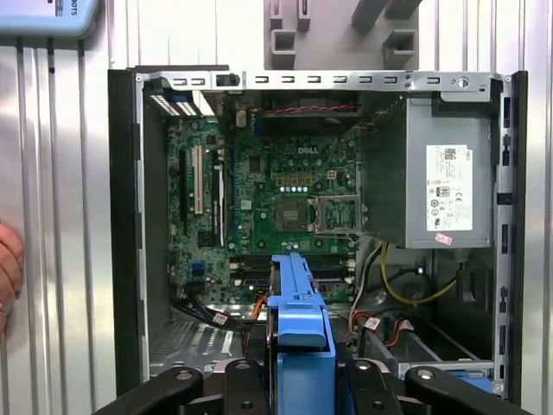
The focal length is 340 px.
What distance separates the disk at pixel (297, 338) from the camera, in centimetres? 13 centimetres
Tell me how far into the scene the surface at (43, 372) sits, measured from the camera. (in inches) 18 inches
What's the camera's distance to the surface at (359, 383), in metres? 0.10 metres
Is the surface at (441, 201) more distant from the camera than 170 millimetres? Yes
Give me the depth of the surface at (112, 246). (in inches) 11 inches
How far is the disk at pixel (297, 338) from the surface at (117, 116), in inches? 10 inches
